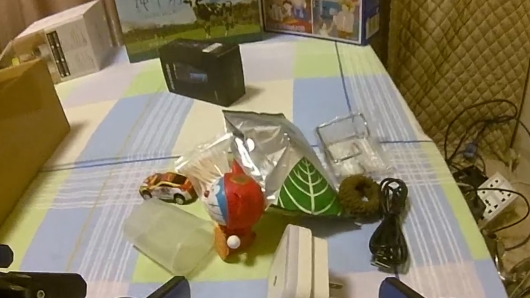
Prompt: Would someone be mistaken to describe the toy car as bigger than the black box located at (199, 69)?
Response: Yes

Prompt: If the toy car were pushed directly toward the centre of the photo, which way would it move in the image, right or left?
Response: Right

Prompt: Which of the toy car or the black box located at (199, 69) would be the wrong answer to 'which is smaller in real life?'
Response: The black box

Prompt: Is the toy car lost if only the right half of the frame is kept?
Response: Yes

